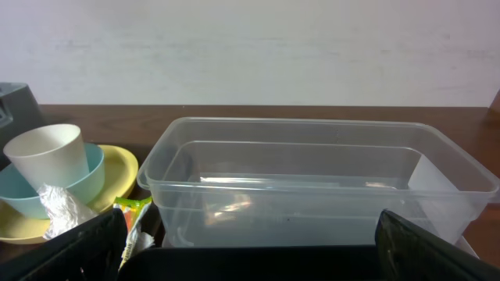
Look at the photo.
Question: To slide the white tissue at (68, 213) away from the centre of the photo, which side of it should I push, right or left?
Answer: Right.

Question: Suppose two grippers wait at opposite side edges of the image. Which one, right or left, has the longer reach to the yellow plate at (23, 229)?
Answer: Right.

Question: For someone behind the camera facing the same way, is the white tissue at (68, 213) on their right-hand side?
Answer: No.

